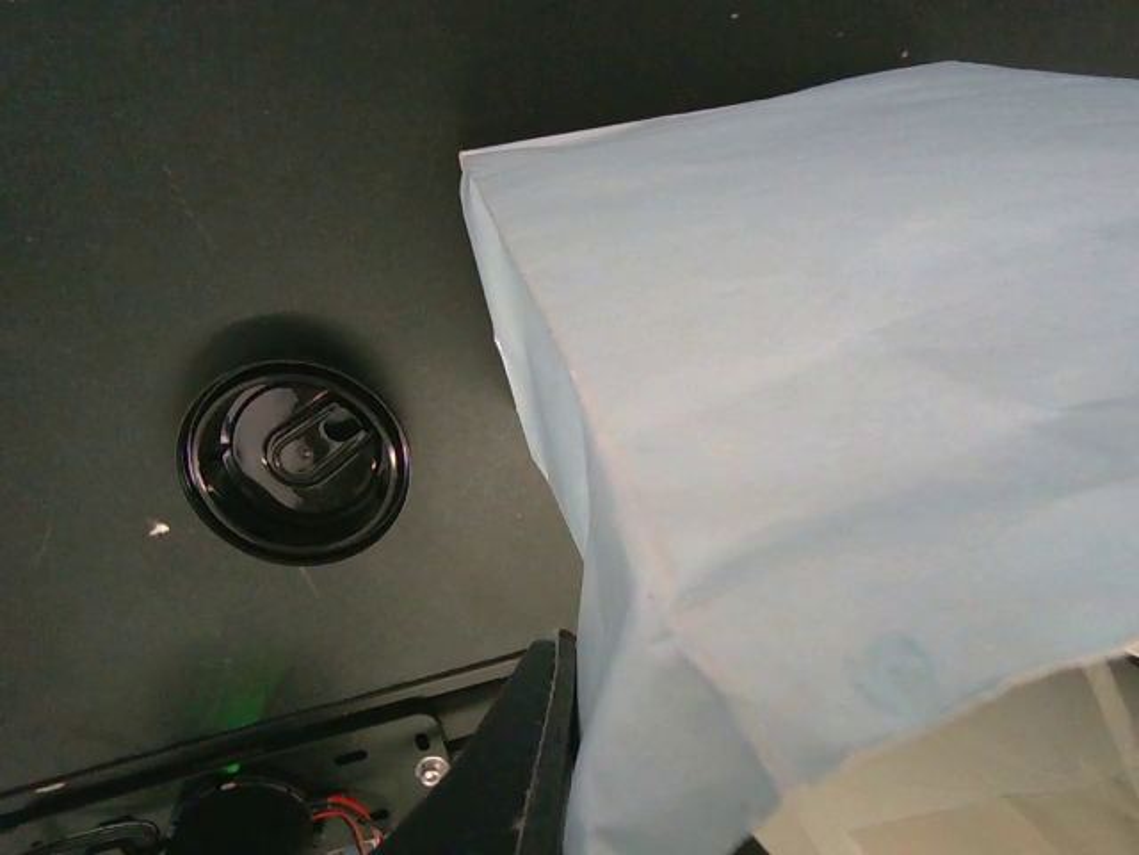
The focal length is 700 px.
Do you know how wide the black lid seen at 294,467 is in cm? Roughly is fine. Format: JSON
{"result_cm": 9}

I'd like the distance from the camera to the black lid seen at 294,467. (in cm) Roughly is fine. Format: JSON
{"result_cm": 29}

